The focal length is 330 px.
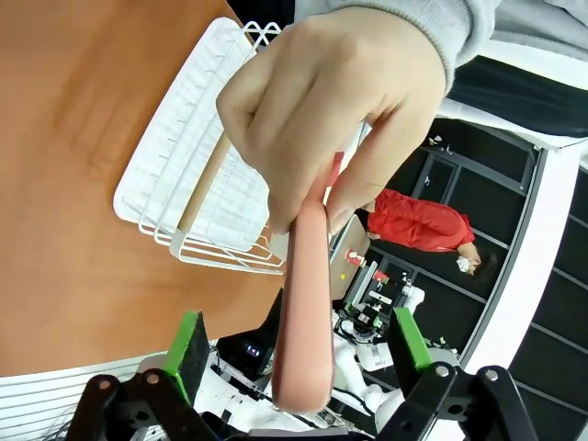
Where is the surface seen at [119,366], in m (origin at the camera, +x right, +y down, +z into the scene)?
(-0.404, 0.327, 0.653)

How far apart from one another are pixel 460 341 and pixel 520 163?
274.1 cm

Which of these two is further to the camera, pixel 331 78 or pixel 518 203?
pixel 518 203

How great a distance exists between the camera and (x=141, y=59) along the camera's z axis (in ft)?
1.058

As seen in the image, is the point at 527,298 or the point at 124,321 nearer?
the point at 124,321

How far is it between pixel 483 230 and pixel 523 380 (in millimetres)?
2300

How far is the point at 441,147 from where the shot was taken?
185.66 inches

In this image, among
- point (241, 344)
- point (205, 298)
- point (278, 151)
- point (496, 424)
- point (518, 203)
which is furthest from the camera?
point (518, 203)

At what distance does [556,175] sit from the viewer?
362.1 cm

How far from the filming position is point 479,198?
433.7cm

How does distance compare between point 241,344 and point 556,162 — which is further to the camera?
point 556,162

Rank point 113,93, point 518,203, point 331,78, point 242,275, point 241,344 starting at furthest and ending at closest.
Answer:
point 518,203
point 241,344
point 242,275
point 113,93
point 331,78

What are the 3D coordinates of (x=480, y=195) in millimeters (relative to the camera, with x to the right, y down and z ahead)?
(2722, -442, 4337)

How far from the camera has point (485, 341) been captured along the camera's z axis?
3843 mm

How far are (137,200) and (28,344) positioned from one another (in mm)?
251

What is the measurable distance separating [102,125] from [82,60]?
0.082 metres

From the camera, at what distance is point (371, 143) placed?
0.161 metres

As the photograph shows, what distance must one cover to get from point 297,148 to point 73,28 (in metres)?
0.276

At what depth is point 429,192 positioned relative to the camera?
477.1cm

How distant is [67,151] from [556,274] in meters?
5.100

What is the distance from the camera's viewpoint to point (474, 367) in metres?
3.847

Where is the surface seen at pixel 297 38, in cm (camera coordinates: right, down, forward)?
(0.2, -9.1, 14.4)

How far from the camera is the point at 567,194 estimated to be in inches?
138.35
